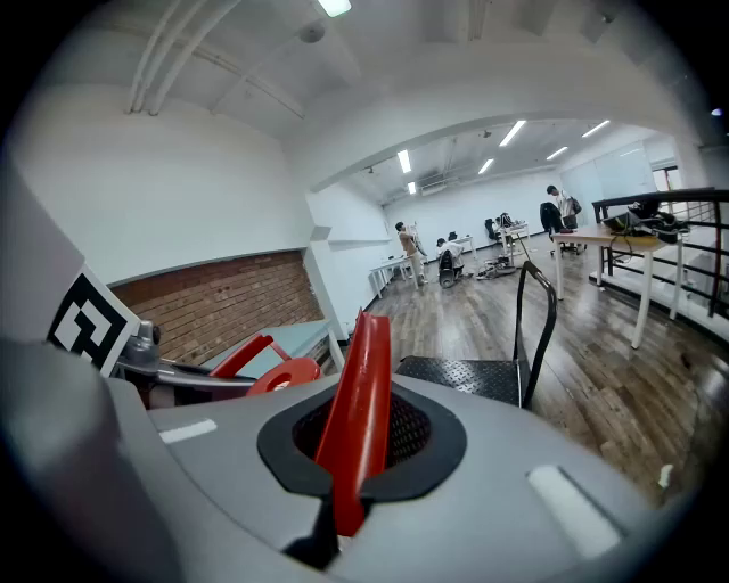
Is the point at column 436, row 277 less than 10 metres away from where the picture was taken?
(1) Yes (2) No
1

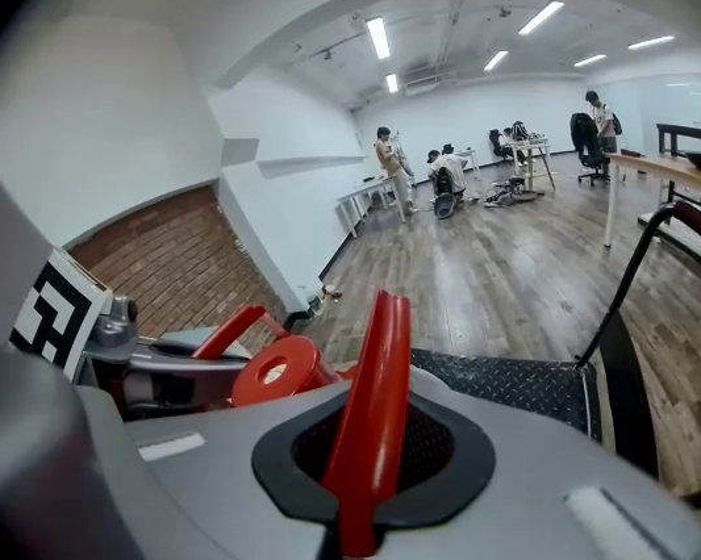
Is the point at column 391, row 101 less than 2 metres away from where the picture was taken?
(1) No (2) Yes
1

